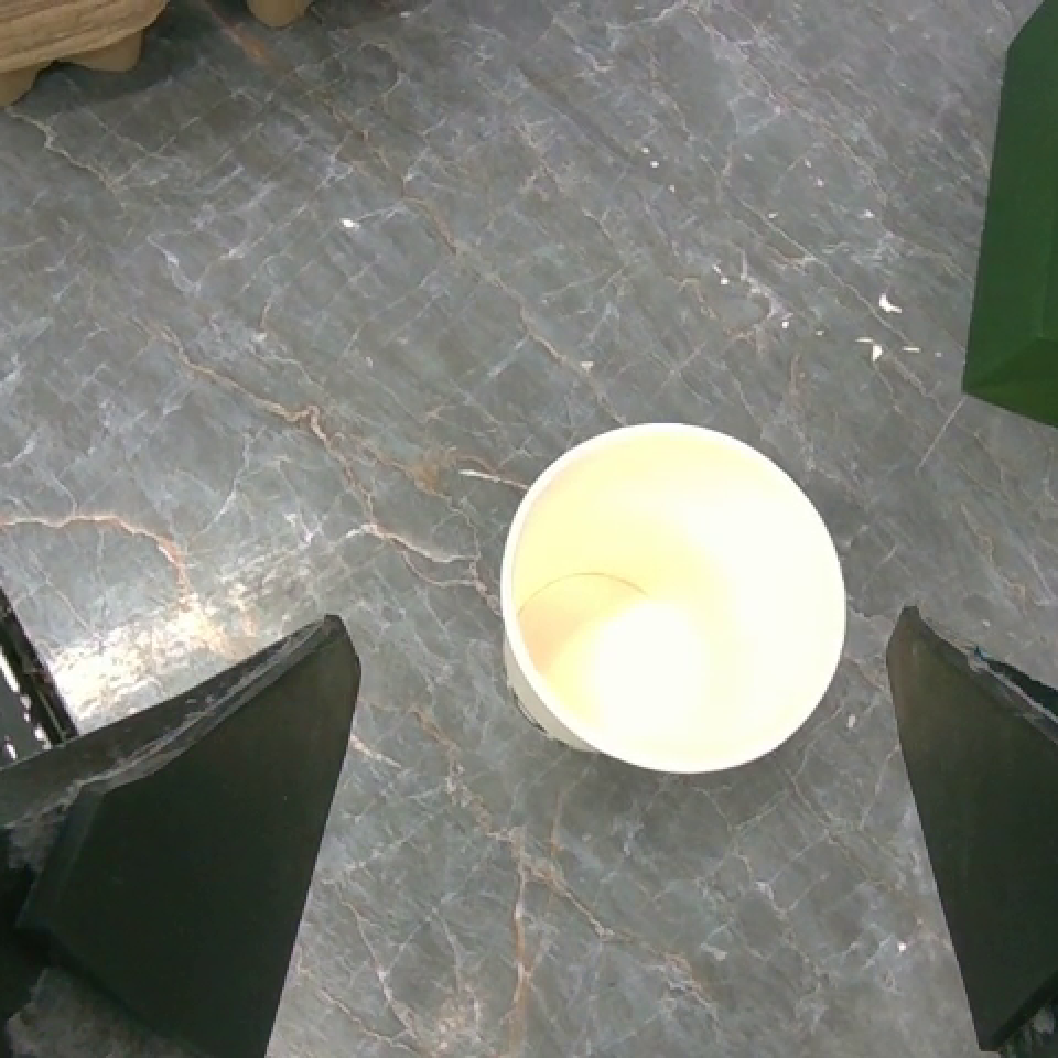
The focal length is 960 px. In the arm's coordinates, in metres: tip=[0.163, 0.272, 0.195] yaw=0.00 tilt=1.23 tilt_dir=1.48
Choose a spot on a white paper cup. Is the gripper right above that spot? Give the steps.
White paper cup: at (671, 578)
Going straight down, the gripper lands at: (539, 712)
Gap right in the image ≈ 0.056 m
Gap up in the image ≈ 0.059 m
Image right, in the arm's axes = (cos(yaw), sin(yaw)) = (cos(0.00), sin(0.00)) = (1.000, 0.000)
Image up, in the arm's axes = (-sin(yaw), cos(yaw)) = (0.000, 1.000)
Move = gap right * image right + gap up * image up = 0.056 * (1.000, 0.000) + 0.059 * (0.000, 1.000) = (0.056, 0.059) m
New position = tip + move = (0.163, 0.272) + (0.056, 0.059) = (0.219, 0.331) m
Length of the move = sqrt(0.056^2 + 0.059^2) = 0.081 m
Lined up (within 0.02 m)? 0.081 >= 0.02, so no
